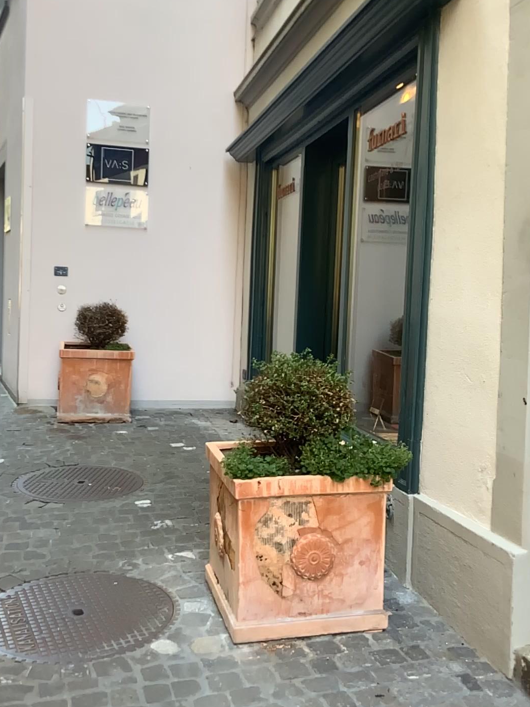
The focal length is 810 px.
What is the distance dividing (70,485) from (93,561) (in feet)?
3.59

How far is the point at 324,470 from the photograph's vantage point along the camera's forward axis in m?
2.75

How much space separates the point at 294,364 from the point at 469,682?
3.85 feet

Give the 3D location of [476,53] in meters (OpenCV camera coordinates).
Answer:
(0.75, -1.06, 2.86)

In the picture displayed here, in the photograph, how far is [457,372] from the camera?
2990mm

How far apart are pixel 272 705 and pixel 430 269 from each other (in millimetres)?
1678

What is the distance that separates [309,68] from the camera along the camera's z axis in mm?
4264

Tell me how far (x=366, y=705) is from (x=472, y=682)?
0.38 metres

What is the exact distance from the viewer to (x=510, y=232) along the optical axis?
101 inches

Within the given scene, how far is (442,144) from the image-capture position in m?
3.06

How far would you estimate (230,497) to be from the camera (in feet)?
9.59

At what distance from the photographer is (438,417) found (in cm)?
308

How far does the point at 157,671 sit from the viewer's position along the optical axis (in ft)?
8.32

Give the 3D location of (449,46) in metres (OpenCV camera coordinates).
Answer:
(0.69, -1.15, 3.02)

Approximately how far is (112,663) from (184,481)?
6.57 ft

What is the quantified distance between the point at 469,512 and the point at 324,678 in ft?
2.61

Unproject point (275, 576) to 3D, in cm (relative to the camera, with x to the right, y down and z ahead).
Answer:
(4, 76, 274)

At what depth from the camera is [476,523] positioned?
281 centimetres
